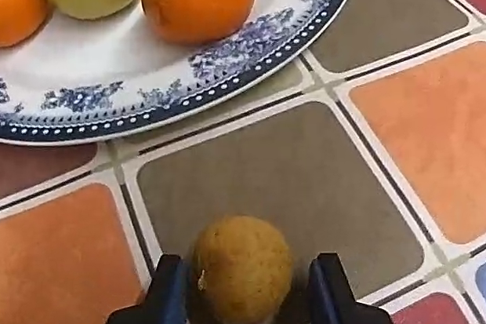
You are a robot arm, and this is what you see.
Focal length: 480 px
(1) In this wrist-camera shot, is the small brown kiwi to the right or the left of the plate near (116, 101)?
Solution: right
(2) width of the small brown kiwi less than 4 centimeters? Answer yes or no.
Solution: yes
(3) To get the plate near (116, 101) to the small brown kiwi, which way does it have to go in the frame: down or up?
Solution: down
